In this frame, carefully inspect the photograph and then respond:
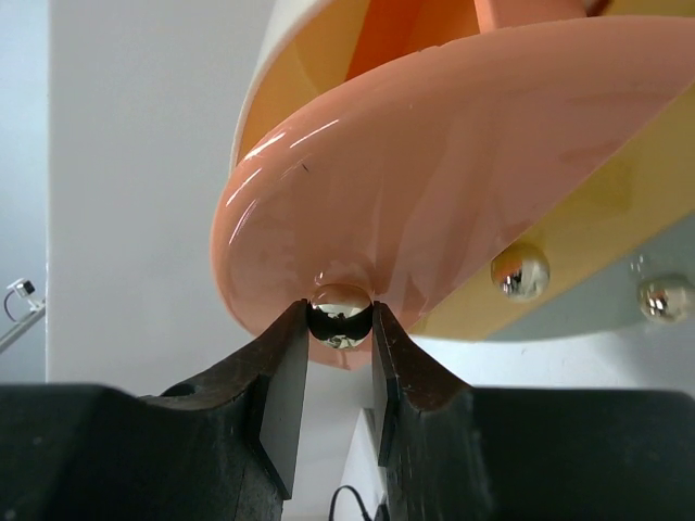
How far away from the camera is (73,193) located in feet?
1.962

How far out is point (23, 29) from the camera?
1.546 m

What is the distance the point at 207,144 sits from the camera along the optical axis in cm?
61.2

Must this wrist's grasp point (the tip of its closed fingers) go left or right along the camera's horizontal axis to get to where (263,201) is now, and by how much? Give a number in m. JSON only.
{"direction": "left", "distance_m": 0.018}

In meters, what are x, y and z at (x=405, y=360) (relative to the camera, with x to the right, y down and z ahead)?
(0.010, 0.022, 0.092)

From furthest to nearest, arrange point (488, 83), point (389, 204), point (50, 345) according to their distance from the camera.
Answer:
point (50, 345) → point (389, 204) → point (488, 83)

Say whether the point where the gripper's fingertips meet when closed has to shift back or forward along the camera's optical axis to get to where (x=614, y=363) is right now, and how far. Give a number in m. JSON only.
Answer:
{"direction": "forward", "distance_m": 0.130}

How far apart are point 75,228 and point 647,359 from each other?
27.37 inches

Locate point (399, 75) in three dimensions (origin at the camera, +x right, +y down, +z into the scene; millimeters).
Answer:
(8, -37, 86)

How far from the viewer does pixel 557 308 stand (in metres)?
0.230

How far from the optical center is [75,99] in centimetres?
56.0

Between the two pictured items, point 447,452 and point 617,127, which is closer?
point 447,452

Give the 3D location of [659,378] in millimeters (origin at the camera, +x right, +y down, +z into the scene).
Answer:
(177, 71, 247)

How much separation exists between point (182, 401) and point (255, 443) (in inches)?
0.56

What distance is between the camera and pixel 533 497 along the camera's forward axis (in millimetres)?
29

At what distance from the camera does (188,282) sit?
0.673m

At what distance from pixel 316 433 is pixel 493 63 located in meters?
0.832

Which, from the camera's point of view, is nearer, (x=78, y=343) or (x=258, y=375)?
(x=258, y=375)

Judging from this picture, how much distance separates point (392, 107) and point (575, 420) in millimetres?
70

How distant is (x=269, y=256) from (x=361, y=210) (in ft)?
0.116

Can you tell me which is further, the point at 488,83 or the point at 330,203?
the point at 330,203

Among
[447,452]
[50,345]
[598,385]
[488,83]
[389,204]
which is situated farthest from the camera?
[50,345]

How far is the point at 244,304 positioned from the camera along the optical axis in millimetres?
152

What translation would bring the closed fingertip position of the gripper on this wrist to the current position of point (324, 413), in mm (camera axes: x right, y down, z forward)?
(-56, 274, 652)

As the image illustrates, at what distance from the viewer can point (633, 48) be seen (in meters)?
0.075

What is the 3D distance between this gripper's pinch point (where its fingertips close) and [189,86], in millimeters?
551

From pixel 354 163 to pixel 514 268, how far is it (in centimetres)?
10.5
